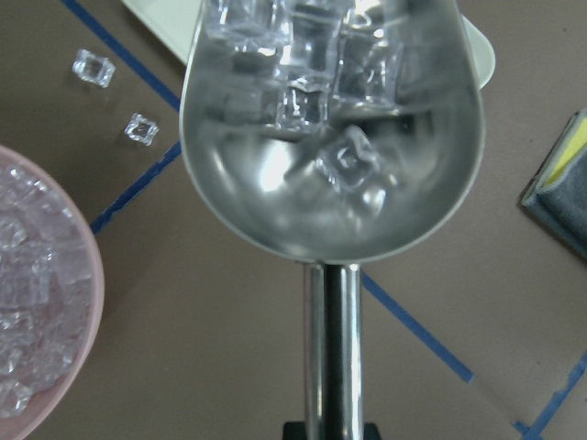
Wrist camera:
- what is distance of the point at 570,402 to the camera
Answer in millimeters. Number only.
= 373
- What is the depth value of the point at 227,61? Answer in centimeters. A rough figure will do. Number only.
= 15
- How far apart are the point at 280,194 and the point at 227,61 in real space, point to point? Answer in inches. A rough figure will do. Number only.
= 2
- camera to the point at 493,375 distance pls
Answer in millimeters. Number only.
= 370
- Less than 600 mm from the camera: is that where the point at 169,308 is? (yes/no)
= yes
